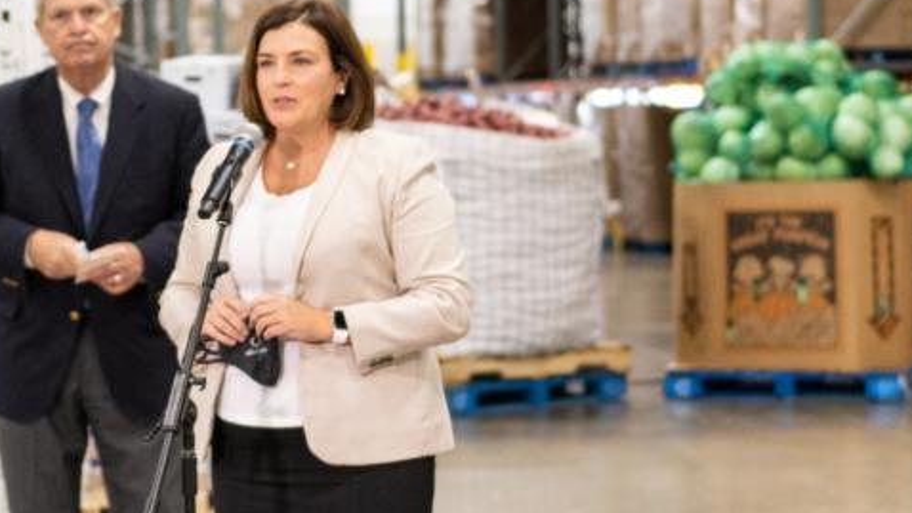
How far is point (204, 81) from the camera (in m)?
9.406
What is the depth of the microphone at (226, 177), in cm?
389.0
